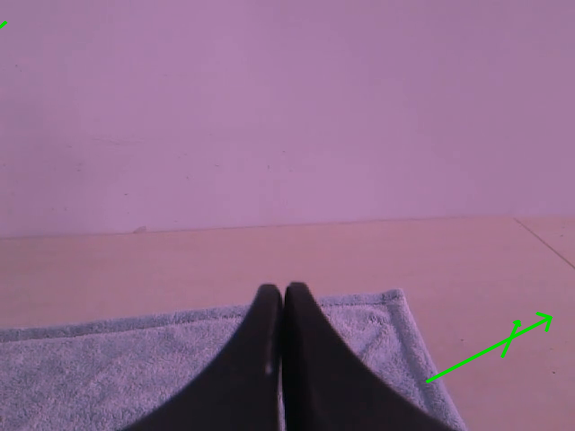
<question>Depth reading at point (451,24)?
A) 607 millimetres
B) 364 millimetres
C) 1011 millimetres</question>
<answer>A)</answer>
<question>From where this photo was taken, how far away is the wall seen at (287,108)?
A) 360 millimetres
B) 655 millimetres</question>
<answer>B)</answer>
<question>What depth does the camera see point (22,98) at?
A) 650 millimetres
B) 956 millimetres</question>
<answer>A)</answer>
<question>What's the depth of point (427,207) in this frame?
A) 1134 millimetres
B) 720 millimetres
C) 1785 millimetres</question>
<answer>B)</answer>
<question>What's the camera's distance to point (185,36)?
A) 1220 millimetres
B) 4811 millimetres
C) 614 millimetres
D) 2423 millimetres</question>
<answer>C)</answer>
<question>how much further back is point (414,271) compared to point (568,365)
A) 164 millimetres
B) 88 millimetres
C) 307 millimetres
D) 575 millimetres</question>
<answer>A)</answer>
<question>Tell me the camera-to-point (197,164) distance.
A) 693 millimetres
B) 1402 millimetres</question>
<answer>A)</answer>
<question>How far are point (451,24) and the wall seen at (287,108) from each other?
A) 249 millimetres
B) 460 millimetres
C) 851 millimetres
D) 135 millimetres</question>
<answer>A)</answer>
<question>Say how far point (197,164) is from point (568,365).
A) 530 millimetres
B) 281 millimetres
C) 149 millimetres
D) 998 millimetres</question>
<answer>A)</answer>
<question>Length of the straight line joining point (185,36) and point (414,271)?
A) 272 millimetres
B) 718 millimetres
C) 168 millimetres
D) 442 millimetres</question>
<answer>D)</answer>
